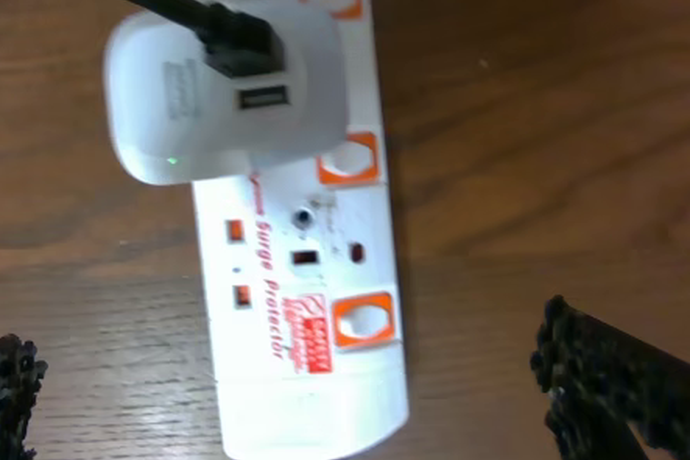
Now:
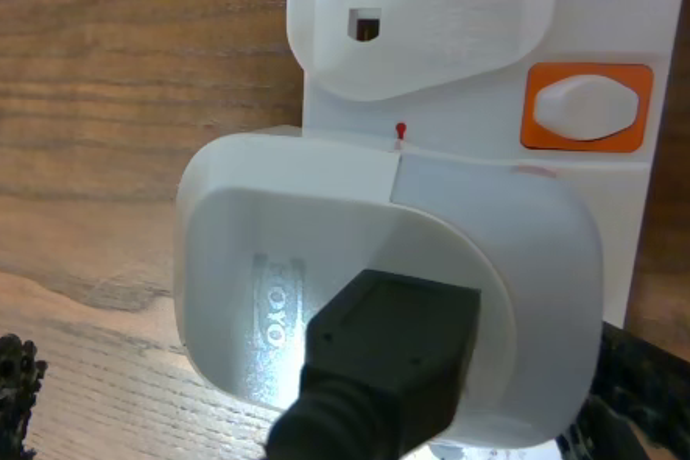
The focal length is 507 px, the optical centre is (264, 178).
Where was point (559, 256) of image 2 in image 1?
[319, 33]
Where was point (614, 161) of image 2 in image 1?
[351, 24]
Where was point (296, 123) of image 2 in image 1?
hidden
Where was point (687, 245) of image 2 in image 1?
[408, 84]
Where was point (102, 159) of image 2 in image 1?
[18, 119]
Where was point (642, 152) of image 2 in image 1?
[363, 18]
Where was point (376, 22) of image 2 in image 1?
out of view
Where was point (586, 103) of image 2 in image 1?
out of view
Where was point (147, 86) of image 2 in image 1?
[53, 55]
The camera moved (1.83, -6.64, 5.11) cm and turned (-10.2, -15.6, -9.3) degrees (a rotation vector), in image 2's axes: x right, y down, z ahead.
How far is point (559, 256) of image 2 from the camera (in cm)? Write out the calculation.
In image 1: (319, 33)
Lens distortion: small
Without the rotation = (319, 33) rotated by (10.2, 15.6, 9.3) degrees = (512, -63)
Disparity in y = -63 − 256 = -319 px
Pixels from centre = -63 − 178 = -241 px
Depth = (focal length × move down − pixels from centre × move ahead) / disparity = (507 × (-6.64) − (-241) × 5.11) / (-319) = (-3366.48 − (-1231.51)) / (-319) = -2134.97 / (-319) = 6.7 cm
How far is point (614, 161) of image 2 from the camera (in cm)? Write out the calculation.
In image 1: (351, 24)
Lens distortion: small
Without the rotation = (351, 24) rotated by (10.2, 15.6, 9.3) degrees = (555, -72)
Disparity in y = -72 − 161 = -233 px
Pixels from centre = -72 − 178 = -250 px
Depth = (focal length × move down − pixels from centre × move ahead) / disparity = (507 × (-6.64) − (-250) × 5.11) / (-233) = (-3366.48 − (-1277.5)) / (-233) = -2088.98 / (-233) = 9.0 cm
